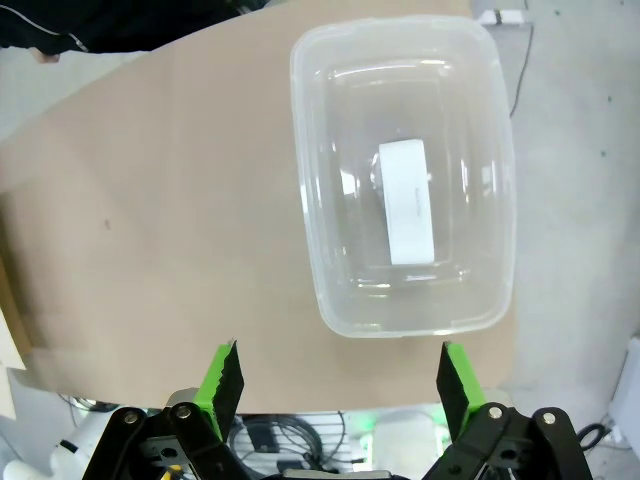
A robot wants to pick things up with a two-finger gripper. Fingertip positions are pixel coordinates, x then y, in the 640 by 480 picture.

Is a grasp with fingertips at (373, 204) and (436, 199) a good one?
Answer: Yes

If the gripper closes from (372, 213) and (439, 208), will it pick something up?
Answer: Yes

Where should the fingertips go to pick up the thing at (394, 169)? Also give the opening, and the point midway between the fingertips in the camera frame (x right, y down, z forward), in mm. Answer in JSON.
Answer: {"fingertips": [[375, 204], [435, 197]], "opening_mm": 69, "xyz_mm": [96, -53, 401]}

